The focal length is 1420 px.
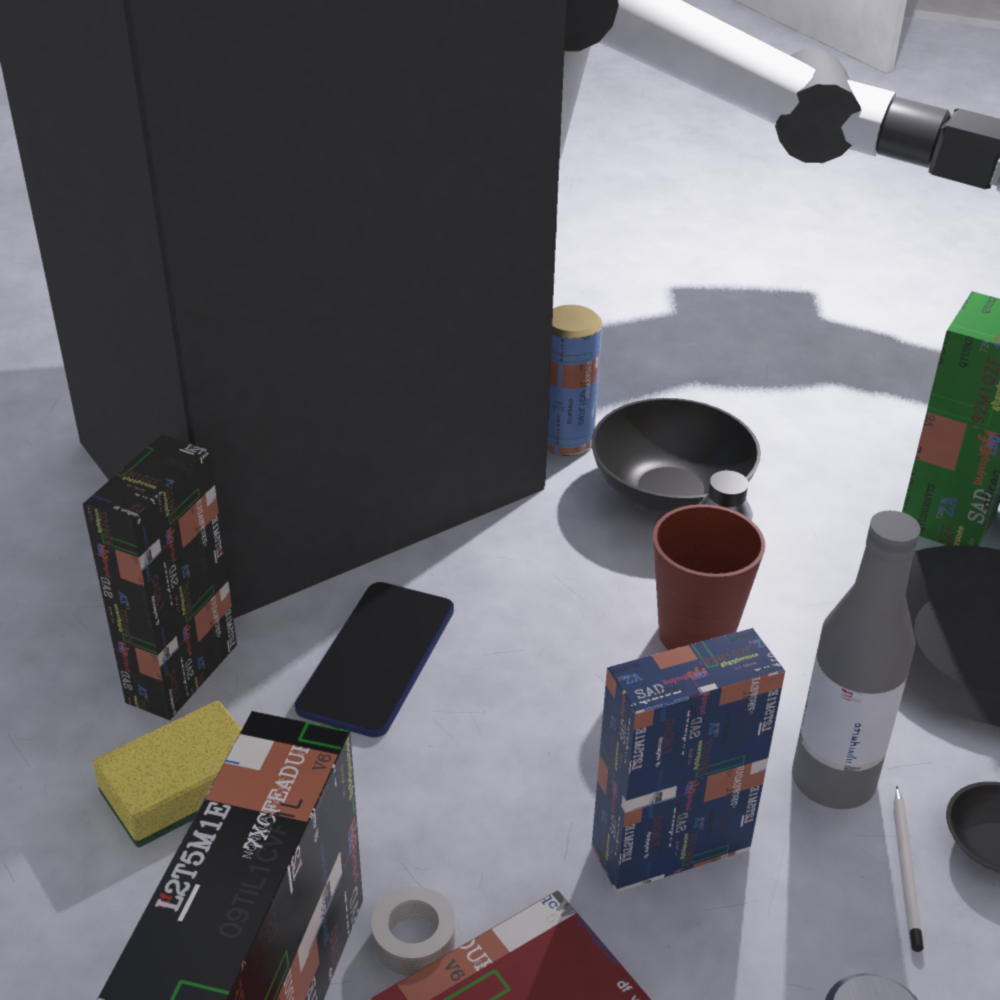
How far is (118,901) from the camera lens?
3.013 ft

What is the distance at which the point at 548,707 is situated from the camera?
41.63 inches

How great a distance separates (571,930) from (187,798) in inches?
10.70

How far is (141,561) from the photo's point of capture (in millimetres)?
946

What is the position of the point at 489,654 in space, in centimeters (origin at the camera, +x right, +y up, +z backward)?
(-0.8, -12.0, -110.0)

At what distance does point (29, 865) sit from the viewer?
939 millimetres

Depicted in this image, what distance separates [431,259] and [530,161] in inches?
4.10

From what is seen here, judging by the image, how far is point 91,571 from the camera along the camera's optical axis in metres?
1.169

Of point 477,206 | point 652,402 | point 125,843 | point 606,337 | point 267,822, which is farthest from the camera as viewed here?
point 606,337

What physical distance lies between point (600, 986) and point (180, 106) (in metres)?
0.596

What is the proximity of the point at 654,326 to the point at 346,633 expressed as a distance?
55.2cm

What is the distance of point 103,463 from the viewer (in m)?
1.260

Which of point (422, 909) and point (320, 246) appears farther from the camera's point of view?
point (320, 246)

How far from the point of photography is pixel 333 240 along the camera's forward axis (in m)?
0.988

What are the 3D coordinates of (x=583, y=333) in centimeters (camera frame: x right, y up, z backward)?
(7.2, 14.4, -122.2)

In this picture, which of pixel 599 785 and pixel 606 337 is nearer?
pixel 599 785

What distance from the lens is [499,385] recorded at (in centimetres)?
116.1
